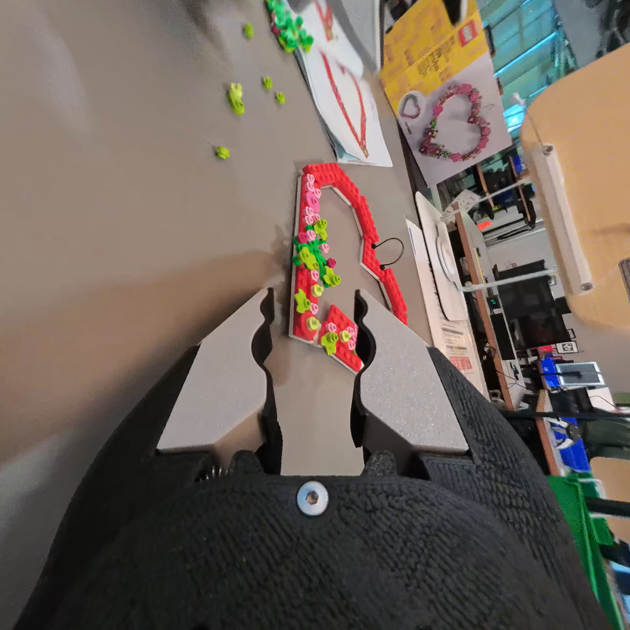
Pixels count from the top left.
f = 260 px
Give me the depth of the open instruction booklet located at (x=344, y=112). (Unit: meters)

roughly 0.296 meters

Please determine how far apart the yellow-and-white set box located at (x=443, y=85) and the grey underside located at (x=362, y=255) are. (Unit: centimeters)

roughly 37.6 centimeters

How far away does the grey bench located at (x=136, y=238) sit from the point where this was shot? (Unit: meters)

roughly 0.111 meters

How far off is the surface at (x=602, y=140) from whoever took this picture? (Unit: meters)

roughly 0.336 meters

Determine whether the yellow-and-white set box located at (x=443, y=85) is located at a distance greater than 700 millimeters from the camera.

no

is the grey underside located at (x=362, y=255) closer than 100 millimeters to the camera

no

